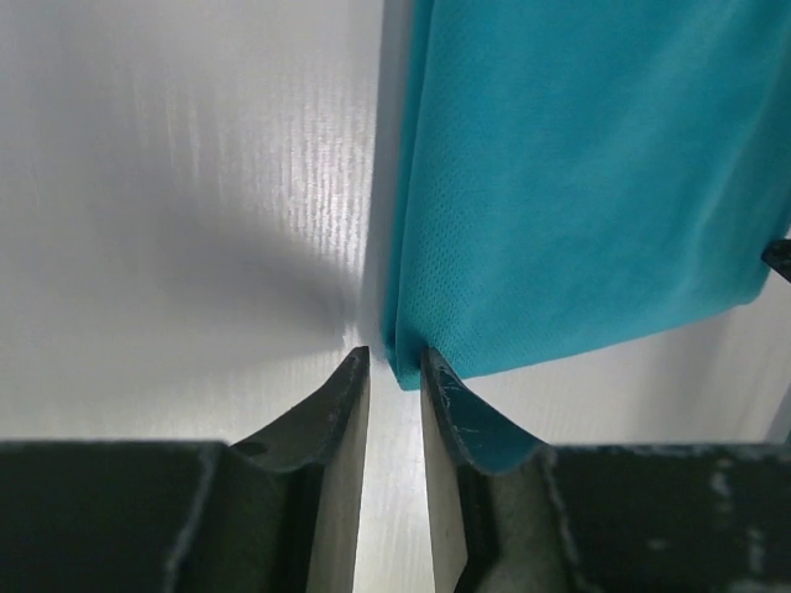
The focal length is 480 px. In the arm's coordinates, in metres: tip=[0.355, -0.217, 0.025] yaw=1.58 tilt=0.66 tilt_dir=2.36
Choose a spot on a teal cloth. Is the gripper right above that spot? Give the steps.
Teal cloth: at (595, 192)
Spot straight below the gripper: (369, 339)
Error right in the picture ~ 0.086 m
Error up in the picture ~ 0.041 m
Picture right, in the arm's axes = (cos(yaw), sin(yaw)) = (cos(1.58), sin(1.58)) = (-0.009, 1.000)
Picture up, in the arm's axes = (-sin(yaw), cos(yaw)) = (-1.000, -0.009)
Move = error right * picture right + error up * picture up = 0.086 * (-0.009, 1.000) + 0.041 * (-1.000, -0.009) = (-0.042, 0.086) m
Goal = tip + move = (0.355, -0.217) + (-0.042, 0.086) = (0.313, -0.131) m
Distance to move = sqrt((-0.042)**2 + 0.086**2) = 0.096 m
Lined up (within 0.02 m)? 0.096 >= 0.02, so no
